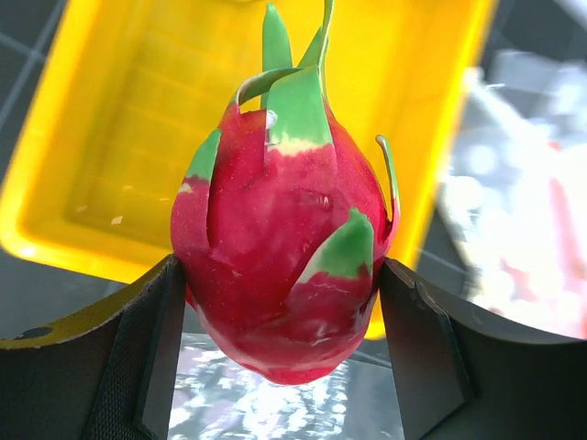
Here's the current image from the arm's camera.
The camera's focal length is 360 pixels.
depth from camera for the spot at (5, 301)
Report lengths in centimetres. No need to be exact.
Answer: 23
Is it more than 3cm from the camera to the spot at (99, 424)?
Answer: yes
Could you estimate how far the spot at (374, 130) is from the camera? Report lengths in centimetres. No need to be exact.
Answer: 31
